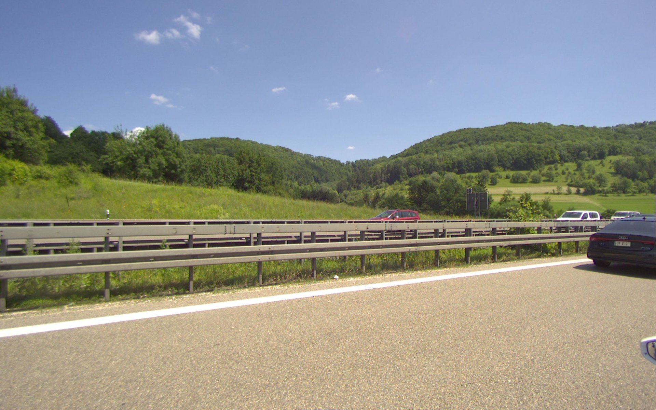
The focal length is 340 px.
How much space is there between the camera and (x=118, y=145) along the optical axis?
48.7m

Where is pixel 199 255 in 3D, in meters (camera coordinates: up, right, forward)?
(-0.84, -2.43, 6.21)

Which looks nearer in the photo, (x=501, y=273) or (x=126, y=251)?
(x=126, y=251)

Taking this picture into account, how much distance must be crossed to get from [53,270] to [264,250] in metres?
3.32

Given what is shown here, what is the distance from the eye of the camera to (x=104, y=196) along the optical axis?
25.8 metres

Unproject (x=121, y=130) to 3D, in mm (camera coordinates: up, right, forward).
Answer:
(10862, -30723, 49509)

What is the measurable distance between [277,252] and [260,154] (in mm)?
59845

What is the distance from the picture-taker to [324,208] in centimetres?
3307

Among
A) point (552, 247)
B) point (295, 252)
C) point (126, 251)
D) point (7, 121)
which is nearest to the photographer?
point (126, 251)

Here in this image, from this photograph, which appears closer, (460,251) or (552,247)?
(460,251)

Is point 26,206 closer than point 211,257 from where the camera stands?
No

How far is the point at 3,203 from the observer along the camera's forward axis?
22.0 m

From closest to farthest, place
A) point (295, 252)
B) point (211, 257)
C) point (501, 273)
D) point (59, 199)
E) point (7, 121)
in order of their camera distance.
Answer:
1. point (211, 257)
2. point (295, 252)
3. point (501, 273)
4. point (59, 199)
5. point (7, 121)

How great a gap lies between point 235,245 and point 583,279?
766cm

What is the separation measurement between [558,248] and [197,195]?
87.2ft

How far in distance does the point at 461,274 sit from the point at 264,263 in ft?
14.6

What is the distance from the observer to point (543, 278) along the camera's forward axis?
7.23m

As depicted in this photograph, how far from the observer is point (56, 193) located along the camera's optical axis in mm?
24891

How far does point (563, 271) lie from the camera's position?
27.1 feet

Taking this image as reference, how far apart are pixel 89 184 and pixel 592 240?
3244 cm

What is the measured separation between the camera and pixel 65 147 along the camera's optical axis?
261 feet

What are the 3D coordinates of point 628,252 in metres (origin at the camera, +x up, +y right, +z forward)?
(-1.02, 7.04, 7.95)

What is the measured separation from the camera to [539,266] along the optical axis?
885 centimetres
